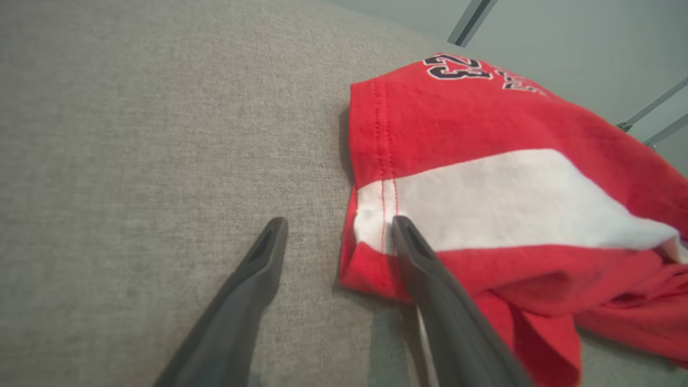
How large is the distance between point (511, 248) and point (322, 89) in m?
0.13

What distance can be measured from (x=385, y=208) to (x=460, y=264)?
1.39 inches

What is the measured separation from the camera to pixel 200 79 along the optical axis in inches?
5.02

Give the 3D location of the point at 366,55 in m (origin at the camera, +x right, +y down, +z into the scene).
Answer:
(0.017, -0.120, 0.207)

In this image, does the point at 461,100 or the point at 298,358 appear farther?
the point at 461,100

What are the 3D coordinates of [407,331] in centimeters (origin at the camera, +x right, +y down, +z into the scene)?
(2.4, 4.9, 10.2)

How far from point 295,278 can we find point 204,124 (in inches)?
3.08

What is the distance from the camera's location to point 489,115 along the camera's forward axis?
0.11 meters

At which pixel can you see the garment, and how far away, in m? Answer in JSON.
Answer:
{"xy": [484, 134], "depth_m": 0.109}

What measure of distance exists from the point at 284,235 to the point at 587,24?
1.03 meters

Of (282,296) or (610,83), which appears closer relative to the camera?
(282,296)

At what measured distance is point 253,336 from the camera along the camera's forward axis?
0.07m

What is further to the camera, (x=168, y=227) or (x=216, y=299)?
(x=168, y=227)

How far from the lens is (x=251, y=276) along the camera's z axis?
74mm

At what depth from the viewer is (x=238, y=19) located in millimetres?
171

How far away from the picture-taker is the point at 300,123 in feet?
0.44

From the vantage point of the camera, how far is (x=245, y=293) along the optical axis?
0.07 meters

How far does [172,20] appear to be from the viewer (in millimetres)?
146
